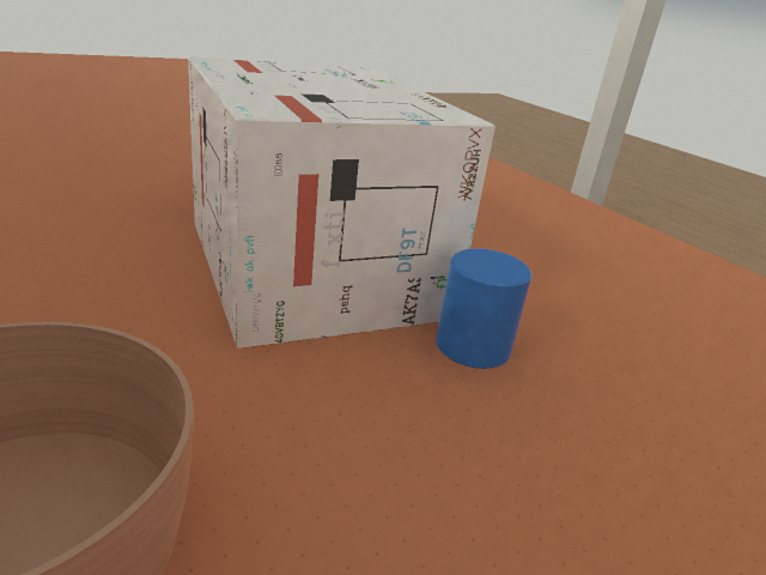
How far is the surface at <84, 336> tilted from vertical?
about 2 deg
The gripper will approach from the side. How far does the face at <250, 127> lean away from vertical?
about 1 deg
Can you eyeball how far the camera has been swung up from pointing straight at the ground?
about 62 deg
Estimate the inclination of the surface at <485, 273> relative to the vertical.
about 89 deg
